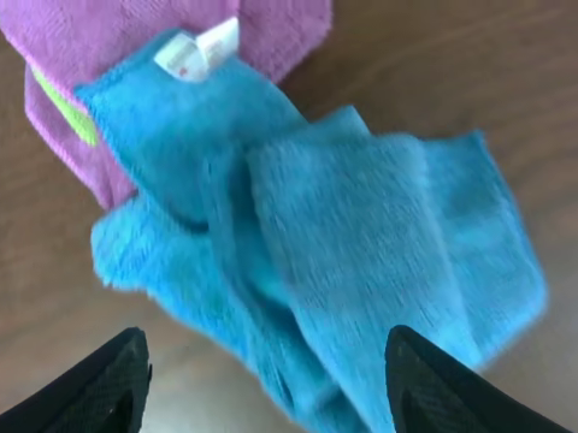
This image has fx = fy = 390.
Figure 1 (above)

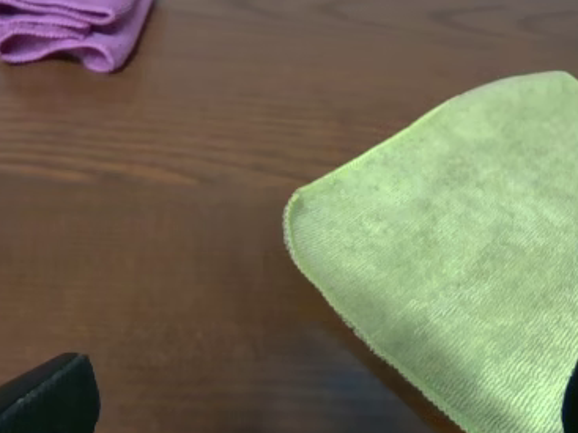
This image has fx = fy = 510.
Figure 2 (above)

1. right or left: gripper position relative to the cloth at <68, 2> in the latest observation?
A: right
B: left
A: right
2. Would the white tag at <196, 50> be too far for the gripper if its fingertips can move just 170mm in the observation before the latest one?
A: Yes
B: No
B: No
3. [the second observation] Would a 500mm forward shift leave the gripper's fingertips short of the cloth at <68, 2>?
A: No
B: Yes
A: No
